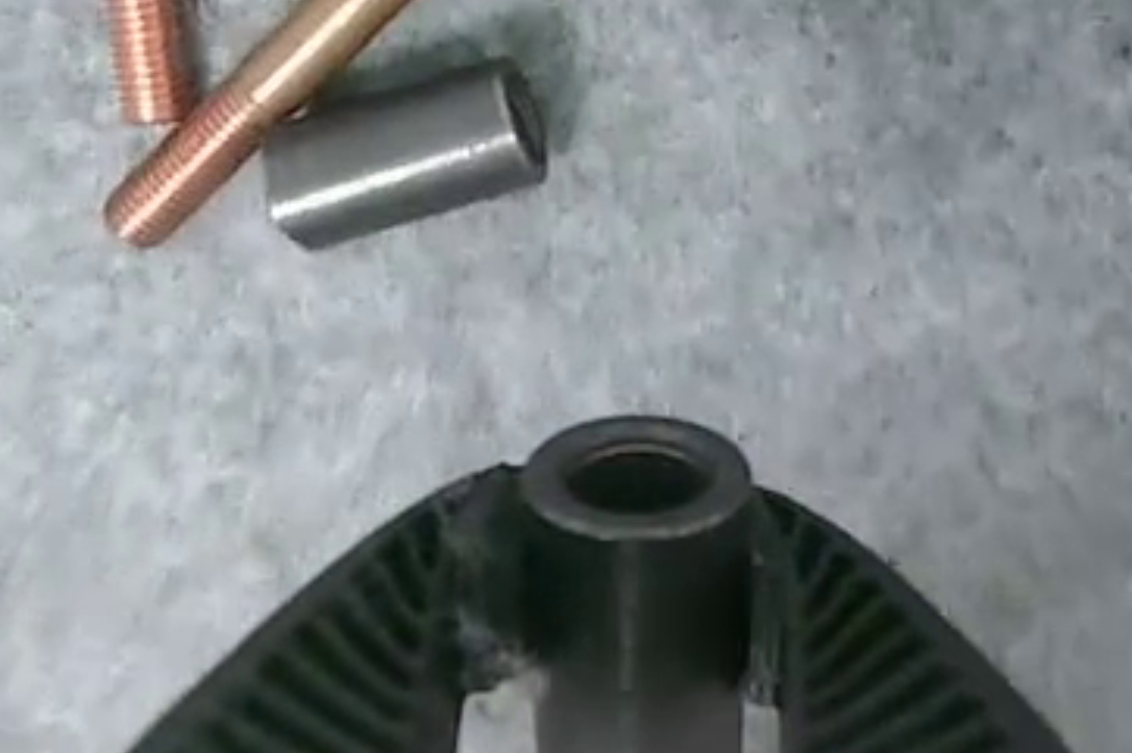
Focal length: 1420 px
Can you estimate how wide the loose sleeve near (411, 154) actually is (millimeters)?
About 17 mm
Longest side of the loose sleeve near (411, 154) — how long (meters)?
About 0.037 m
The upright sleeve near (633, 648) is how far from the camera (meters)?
About 0.115 m
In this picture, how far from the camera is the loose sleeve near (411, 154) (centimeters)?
About 18.0 cm
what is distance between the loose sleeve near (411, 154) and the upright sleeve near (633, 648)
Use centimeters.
About 8.5 cm
